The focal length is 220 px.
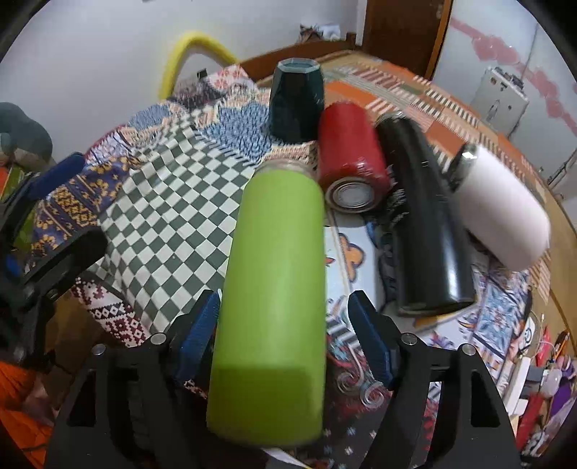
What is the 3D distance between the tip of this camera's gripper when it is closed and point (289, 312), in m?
0.026

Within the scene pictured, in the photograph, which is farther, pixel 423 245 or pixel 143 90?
pixel 143 90

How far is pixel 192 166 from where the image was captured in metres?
0.229

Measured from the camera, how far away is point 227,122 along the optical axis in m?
0.268

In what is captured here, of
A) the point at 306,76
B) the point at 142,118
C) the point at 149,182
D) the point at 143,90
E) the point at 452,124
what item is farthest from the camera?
the point at 143,90

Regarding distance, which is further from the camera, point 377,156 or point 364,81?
point 364,81

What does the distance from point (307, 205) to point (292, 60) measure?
183mm

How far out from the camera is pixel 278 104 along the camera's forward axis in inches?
8.40

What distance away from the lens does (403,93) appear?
25.54 inches

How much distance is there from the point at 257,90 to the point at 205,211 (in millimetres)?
253

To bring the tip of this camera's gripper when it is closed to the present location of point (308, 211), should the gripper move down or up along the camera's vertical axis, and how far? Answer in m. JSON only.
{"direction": "up", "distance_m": 0.054}

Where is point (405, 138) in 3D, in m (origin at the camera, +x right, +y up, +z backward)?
(0.110, 0.090, -0.162)

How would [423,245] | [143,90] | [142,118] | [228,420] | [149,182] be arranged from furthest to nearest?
1. [143,90]
2. [142,118]
3. [149,182]
4. [423,245]
5. [228,420]

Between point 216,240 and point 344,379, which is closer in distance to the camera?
point 344,379

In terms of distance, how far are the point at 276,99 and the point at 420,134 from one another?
0.155 m

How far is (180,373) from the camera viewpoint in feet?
0.207

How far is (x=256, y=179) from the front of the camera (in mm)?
149

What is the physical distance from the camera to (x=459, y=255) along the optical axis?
0.346ft

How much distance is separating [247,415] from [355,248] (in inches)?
5.70

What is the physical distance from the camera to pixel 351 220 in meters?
0.188

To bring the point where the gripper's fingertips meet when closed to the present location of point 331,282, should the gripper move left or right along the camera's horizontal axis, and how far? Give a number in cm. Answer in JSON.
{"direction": "right", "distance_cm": 3.6}

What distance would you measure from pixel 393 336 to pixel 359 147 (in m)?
0.136

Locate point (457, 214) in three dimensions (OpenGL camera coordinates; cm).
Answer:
(12.5, 1.8, -12.3)

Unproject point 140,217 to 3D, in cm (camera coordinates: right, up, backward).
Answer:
(-14.9, 2.3, -19.9)

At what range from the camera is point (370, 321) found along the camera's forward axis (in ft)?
0.278

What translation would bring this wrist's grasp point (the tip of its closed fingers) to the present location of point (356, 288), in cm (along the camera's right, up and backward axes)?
(5.6, -0.1, -3.1)

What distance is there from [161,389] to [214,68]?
150.9 cm
